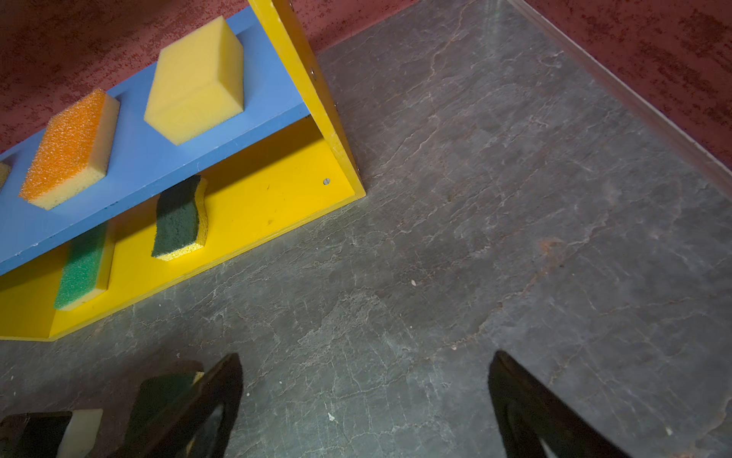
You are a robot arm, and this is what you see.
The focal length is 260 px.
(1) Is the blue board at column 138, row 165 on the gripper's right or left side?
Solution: Left
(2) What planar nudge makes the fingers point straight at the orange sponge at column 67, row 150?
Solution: 11.0 inches to the left; 1.5 inches up
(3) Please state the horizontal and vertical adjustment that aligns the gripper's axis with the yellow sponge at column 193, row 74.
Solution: 5.4 inches to the left; 3.8 inches up
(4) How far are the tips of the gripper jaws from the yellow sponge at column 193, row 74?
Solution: 9.4 inches
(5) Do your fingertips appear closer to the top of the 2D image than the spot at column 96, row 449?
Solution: Yes
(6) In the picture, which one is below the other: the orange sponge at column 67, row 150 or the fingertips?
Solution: The fingertips
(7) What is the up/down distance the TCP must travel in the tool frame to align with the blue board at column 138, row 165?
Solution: 1.1 inches up
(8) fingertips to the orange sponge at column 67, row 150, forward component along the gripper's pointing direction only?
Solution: 7.1 inches
